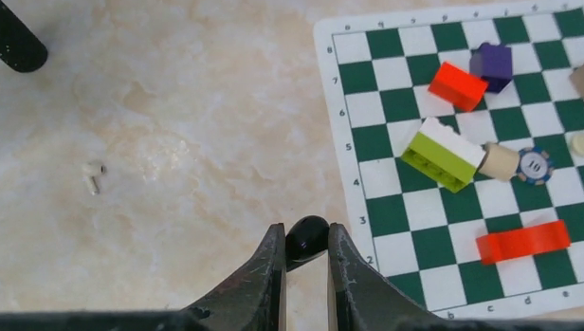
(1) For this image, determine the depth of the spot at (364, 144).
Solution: 40.6cm
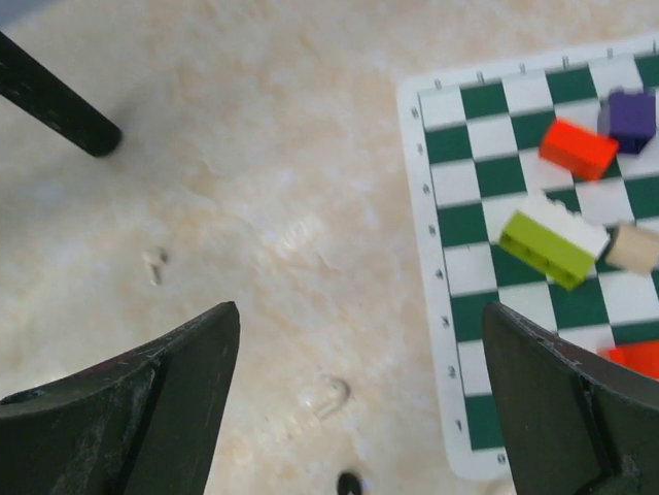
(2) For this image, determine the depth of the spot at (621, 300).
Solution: 30.4cm
